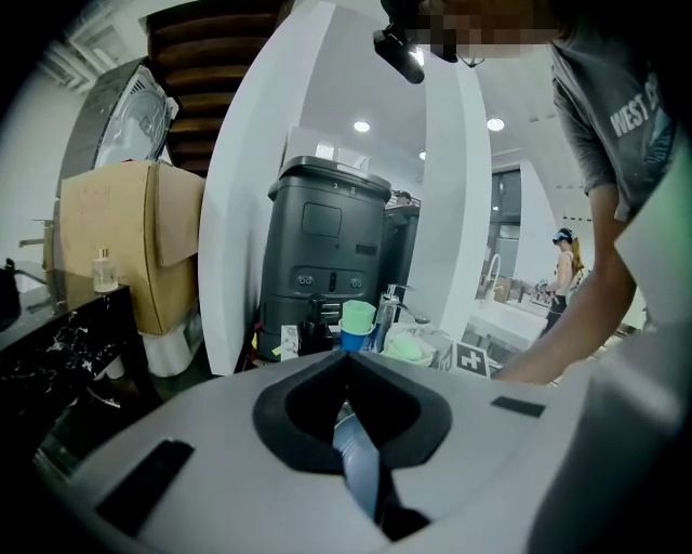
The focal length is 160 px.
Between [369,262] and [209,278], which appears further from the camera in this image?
[369,262]

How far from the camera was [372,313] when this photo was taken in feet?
1.096

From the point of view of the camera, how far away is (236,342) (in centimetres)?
65.0

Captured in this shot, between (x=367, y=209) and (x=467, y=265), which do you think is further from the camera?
(x=367, y=209)

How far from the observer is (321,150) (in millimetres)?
1529

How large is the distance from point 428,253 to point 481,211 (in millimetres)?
279

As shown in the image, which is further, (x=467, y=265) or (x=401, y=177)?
(x=401, y=177)

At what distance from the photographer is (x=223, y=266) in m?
0.486

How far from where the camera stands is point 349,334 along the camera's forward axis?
1.049 feet

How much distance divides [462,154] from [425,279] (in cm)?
53.1

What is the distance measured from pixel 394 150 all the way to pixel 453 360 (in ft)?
15.137

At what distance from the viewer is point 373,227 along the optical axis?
74.0 cm

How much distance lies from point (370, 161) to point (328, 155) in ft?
8.071

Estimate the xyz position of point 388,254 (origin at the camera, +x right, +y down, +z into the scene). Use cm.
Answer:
(29.1, -12.8, 107.4)

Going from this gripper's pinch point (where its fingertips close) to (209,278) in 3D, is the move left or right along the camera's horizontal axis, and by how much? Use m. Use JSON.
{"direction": "left", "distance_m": 0.475}

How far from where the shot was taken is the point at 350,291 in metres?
0.747

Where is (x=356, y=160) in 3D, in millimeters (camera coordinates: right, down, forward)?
(256, -2638, 3366)

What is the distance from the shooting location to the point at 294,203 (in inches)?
23.69

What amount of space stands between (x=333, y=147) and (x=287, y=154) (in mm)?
526

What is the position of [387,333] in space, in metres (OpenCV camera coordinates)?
(0.100, 0.142, 0.367)

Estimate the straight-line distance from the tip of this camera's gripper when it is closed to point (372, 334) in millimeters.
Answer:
284

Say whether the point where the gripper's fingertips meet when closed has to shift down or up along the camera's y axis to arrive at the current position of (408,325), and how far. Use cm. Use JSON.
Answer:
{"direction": "down", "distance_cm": 10.5}

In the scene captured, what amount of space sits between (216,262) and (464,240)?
86.2 centimetres

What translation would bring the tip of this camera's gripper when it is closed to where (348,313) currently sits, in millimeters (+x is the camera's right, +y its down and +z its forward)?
(-1, 27, 216)

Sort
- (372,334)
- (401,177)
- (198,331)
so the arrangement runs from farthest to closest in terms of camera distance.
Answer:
(401,177)
(198,331)
(372,334)

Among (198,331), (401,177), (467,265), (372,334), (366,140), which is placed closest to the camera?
(372,334)

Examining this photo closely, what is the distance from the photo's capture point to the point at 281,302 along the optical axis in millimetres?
661
